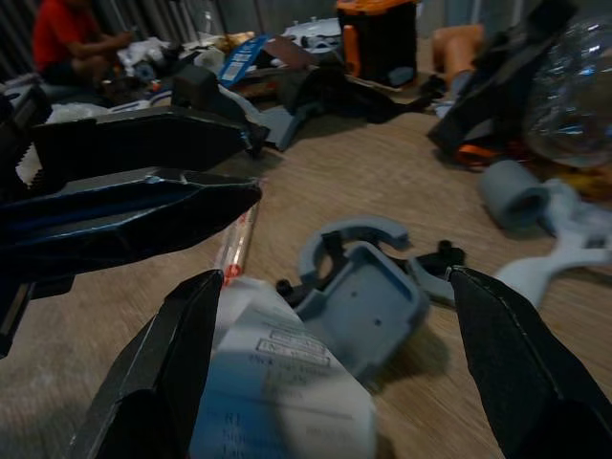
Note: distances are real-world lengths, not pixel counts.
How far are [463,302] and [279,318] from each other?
7.9cm

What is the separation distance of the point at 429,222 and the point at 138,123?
0.18 metres

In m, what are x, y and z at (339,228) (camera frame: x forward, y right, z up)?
(0.249, 0.021, -0.002)

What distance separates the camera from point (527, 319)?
0.08 meters

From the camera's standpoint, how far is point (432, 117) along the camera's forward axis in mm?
383

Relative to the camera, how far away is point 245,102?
35.6 cm

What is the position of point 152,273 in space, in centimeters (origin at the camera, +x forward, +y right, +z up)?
(27.6, -11.0, -3.4)

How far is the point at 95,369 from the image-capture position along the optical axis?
0.21 metres

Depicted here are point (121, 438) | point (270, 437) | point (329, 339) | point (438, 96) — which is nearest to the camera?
point (121, 438)

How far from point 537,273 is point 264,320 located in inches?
5.04

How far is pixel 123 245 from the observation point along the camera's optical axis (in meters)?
0.10

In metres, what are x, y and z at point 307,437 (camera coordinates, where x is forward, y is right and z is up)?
(0.117, 0.000, -0.064)

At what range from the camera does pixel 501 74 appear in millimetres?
237

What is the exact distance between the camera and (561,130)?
0.19 metres

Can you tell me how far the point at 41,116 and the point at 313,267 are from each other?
0.474ft

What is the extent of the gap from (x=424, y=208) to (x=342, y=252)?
6.8cm

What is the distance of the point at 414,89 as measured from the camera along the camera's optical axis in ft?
1.45

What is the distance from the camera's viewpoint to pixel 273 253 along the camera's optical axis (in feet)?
0.85

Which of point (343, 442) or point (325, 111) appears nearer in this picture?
point (343, 442)

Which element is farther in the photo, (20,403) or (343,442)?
(20,403)

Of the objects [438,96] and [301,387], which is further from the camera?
[438,96]

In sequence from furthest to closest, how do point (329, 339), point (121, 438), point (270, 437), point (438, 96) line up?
point (438, 96) → point (329, 339) → point (270, 437) → point (121, 438)

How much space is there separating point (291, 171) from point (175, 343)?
29.1cm
